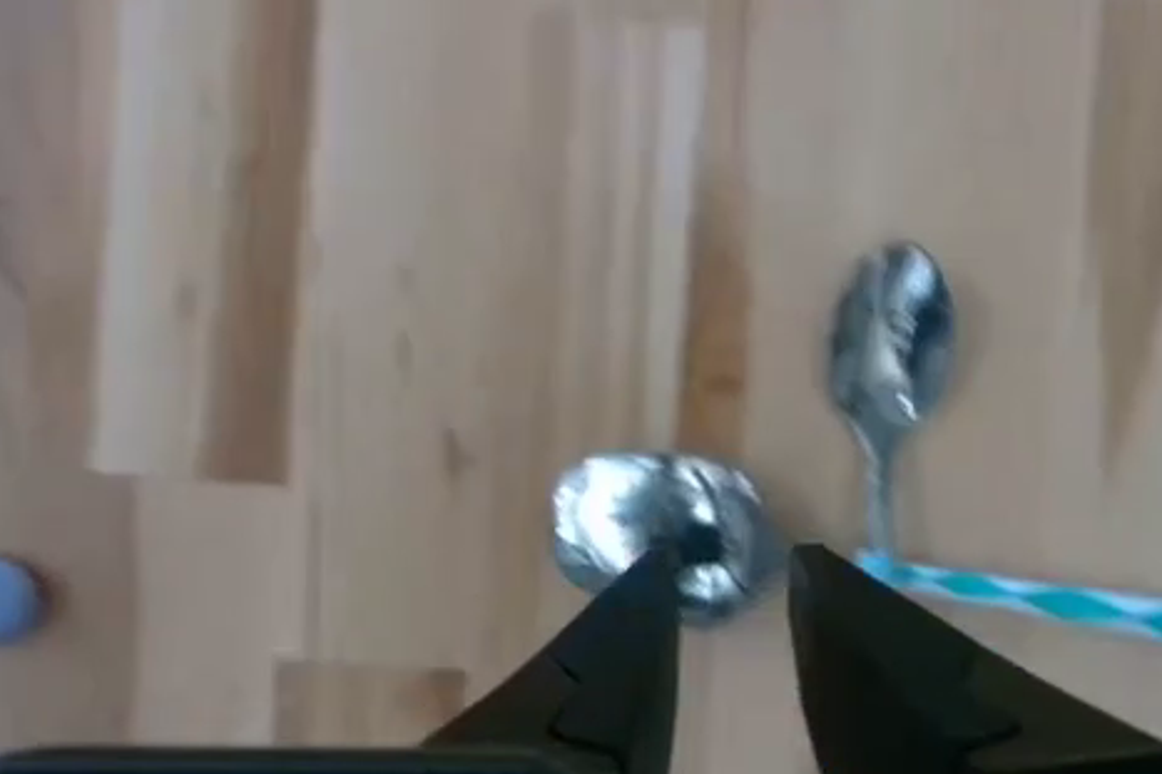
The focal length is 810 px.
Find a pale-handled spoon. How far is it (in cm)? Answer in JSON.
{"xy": [894, 329], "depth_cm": 18.5}
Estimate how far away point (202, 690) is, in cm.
18.1
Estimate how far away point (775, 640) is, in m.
0.187
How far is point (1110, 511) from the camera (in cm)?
19.1
